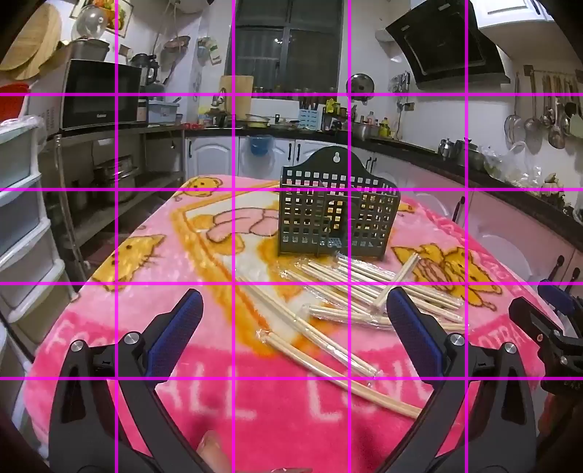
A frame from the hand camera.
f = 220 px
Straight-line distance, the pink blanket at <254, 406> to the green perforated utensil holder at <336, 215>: 28 cm.
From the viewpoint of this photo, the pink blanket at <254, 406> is 13 cm away.
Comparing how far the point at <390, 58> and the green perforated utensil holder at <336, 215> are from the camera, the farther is the point at <390, 58>.
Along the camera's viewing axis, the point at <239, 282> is 27 cm out.
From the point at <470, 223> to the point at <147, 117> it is 149 cm.
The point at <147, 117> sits 90 cm from the camera.
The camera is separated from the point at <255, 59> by 182 cm.
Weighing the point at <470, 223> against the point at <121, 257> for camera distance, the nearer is the point at <121, 257>.
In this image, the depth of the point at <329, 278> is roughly 29 cm.
